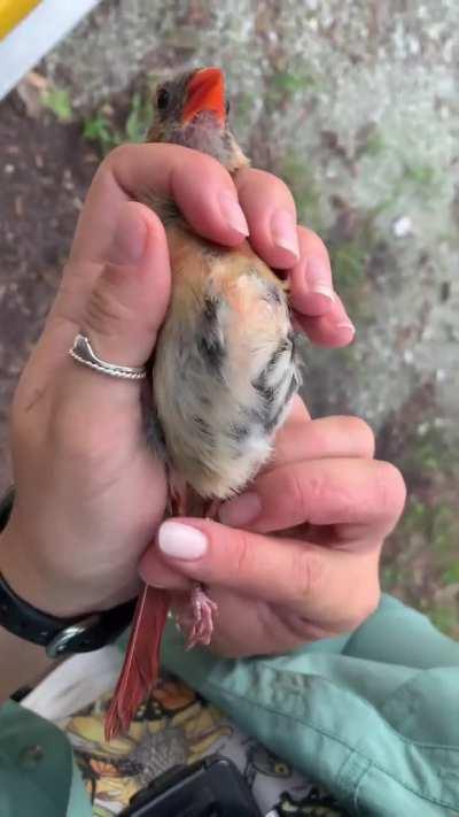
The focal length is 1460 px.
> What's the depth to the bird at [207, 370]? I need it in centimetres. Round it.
The camera is 39 centimetres from the bird at [207, 370].
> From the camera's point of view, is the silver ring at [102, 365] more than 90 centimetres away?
no
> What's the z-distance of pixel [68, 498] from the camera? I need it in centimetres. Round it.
The camera is 43 centimetres from pixel [68, 498].
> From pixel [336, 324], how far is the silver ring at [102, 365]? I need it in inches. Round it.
That's roughly 3 inches.
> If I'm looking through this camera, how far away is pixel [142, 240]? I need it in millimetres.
Estimated at 382 millimetres.
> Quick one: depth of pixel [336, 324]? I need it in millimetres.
I'd estimate 430 millimetres.
